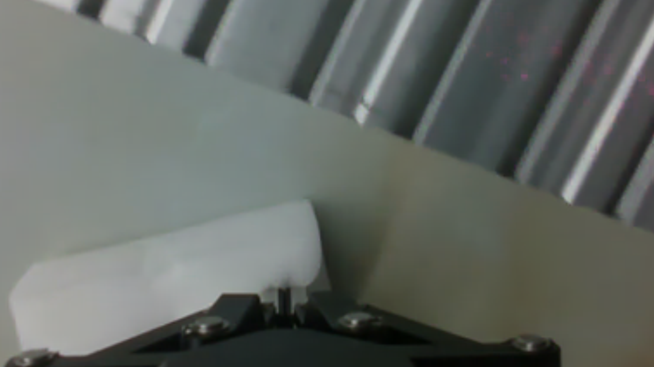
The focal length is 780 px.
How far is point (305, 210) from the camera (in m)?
0.260
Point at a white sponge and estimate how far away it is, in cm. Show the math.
Location: (94, 296)
Opposite edges: (15, 320), (319, 246)
Span in pixels = sqrt((319 - 15)^2 + (320 - 246)^2) = 313 px
Actual span ≈ 9.6 cm
Depth = focal length * actual span / span in pixels = 780 * 9.6 / 313 = 23.9 cm
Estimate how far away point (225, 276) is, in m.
0.234
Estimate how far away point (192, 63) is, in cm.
27.5
